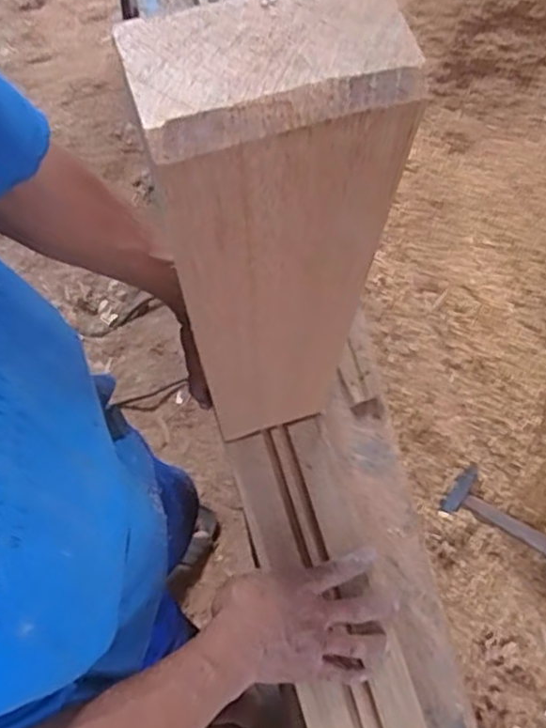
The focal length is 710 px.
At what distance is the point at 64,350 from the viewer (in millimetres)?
449

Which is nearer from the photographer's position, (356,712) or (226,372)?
(226,372)

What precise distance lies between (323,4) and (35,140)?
24.4 centimetres

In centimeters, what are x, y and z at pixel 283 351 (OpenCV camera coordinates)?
(0.7, -0.8, 48.7)

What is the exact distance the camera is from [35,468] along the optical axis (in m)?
0.393

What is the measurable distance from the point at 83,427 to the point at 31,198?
16.6 centimetres

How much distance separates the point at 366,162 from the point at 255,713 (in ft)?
3.562

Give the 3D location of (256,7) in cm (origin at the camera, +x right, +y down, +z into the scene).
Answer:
(-0.6, -12.7, 25.6)

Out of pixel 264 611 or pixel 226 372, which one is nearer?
pixel 226 372

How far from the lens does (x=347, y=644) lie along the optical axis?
607mm

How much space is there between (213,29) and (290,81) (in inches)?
1.35

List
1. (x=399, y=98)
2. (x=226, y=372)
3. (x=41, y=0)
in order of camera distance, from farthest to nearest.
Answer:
1. (x=41, y=0)
2. (x=226, y=372)
3. (x=399, y=98)

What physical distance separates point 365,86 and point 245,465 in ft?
1.594

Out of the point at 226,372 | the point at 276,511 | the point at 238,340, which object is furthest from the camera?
the point at 276,511

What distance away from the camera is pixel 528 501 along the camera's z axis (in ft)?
3.243

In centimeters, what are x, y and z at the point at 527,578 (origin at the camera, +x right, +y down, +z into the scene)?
(37.6, 31.6, 102.3)

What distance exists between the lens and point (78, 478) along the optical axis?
1.432ft

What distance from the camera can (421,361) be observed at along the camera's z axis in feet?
3.223

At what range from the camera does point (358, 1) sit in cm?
25.7

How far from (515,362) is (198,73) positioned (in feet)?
2.686

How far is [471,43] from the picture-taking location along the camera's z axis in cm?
105.1

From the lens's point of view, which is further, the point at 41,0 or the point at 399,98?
the point at 41,0

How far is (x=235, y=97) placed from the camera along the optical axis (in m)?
0.245
